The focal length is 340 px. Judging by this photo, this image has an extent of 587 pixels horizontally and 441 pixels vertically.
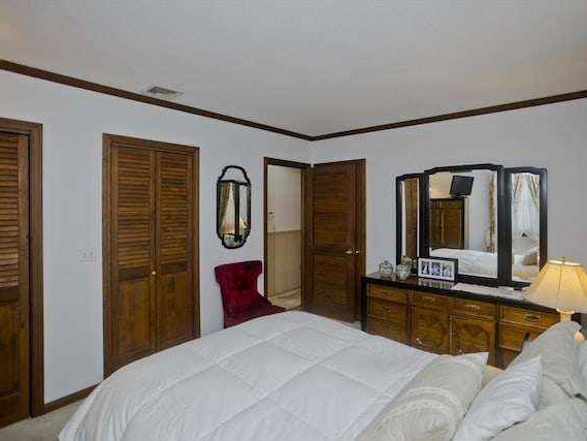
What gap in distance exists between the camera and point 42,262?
2.49 m

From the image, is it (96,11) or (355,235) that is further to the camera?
(355,235)

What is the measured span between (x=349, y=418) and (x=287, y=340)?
2.47 ft

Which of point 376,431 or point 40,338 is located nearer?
point 376,431

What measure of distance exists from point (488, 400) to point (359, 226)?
315 centimetres

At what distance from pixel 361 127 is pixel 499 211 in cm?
182

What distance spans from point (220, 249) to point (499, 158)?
9.72 ft

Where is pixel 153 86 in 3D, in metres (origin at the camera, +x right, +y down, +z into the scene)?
(-1.14, -1.09, 2.77)

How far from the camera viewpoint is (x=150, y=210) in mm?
3094

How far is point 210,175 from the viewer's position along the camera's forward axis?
3.56 metres

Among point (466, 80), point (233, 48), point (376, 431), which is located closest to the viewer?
point (376, 431)

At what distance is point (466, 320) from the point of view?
2979mm

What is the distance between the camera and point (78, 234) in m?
2.68

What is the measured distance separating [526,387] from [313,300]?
3.62 m

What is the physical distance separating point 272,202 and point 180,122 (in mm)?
2471

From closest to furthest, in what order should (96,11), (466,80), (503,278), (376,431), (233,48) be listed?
(376,431) < (96,11) < (233,48) < (466,80) < (503,278)

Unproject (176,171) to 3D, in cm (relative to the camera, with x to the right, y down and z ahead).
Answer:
(-112, -47, 328)

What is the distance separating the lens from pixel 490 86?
2737mm

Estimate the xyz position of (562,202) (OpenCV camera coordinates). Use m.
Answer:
(2.38, -0.15, 2.93)

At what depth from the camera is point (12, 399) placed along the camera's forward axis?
2408 millimetres

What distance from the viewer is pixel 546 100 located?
295 centimetres

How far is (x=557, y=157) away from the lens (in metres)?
2.94
